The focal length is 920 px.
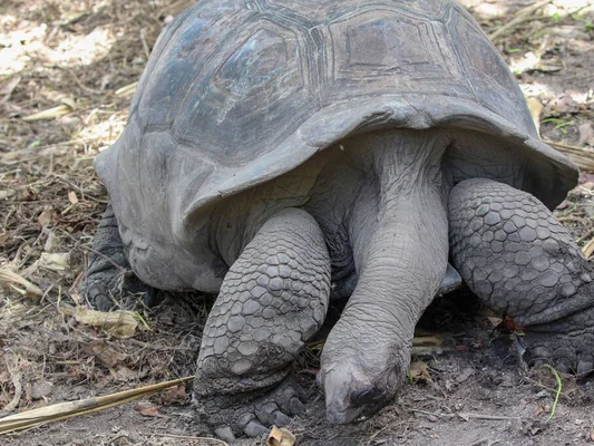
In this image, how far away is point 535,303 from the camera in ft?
10.2

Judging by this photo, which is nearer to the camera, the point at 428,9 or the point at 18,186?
the point at 428,9

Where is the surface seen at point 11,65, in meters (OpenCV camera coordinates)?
(-2.26, -1.25, 7.33)

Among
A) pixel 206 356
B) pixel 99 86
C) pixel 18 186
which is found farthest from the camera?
pixel 99 86

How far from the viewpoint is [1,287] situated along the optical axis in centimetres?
421

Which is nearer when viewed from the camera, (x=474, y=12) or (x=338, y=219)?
(x=338, y=219)

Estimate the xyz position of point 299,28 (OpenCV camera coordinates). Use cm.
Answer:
(1, -71, 336)

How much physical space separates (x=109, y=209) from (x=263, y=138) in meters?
1.50

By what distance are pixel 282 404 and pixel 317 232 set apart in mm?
609

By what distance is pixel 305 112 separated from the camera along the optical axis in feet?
10.4

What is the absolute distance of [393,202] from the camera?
3162 mm

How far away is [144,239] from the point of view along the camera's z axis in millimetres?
3905

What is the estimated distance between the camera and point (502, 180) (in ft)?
11.5

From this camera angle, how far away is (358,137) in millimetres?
3192

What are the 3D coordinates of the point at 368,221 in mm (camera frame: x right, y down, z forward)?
(249, -6, 3223)

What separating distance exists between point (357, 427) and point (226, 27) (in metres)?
1.64

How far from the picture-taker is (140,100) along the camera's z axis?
13.0 feet

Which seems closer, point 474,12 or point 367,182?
point 367,182

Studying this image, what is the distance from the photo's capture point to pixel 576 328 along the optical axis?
316 cm

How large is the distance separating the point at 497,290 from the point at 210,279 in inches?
45.0

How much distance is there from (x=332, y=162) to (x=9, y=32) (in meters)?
5.54

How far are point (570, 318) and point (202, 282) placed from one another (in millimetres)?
1413

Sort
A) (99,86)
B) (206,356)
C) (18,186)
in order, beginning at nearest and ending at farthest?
(206,356) → (18,186) → (99,86)
